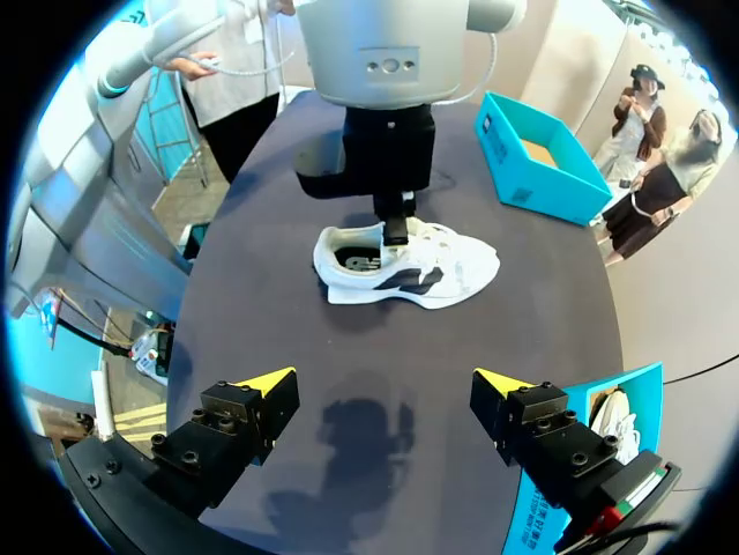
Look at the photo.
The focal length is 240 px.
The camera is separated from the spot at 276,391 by 0.09 meters.
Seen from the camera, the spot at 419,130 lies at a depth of 0.14 meters.
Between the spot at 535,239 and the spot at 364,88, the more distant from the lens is the spot at 535,239.
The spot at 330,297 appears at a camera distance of 0.37 meters.
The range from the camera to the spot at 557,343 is 0.37 meters.
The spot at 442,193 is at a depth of 0.49 meters.
